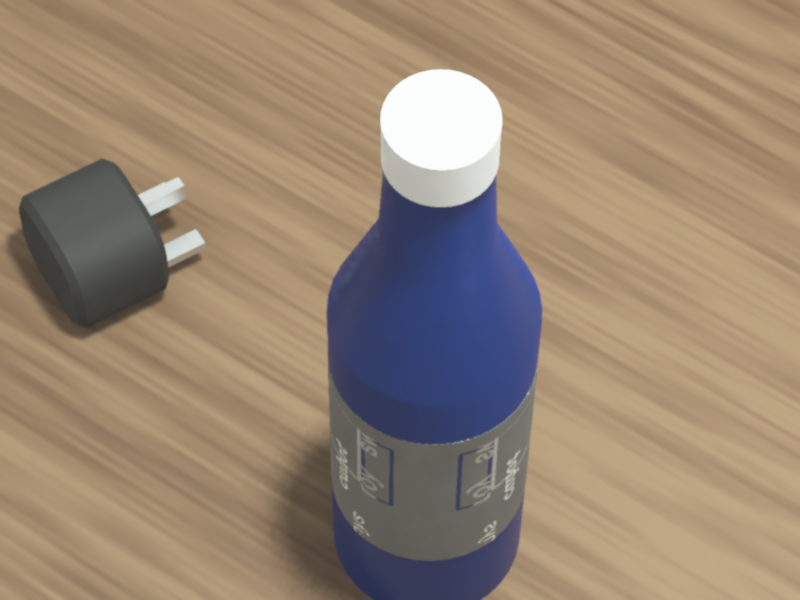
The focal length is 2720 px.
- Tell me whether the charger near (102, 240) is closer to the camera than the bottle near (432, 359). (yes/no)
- no
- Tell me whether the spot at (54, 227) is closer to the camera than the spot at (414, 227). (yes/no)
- no
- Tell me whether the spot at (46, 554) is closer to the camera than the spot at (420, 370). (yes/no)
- no
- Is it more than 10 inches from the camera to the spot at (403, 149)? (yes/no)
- yes
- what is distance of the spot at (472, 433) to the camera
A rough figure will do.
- about 30 inches
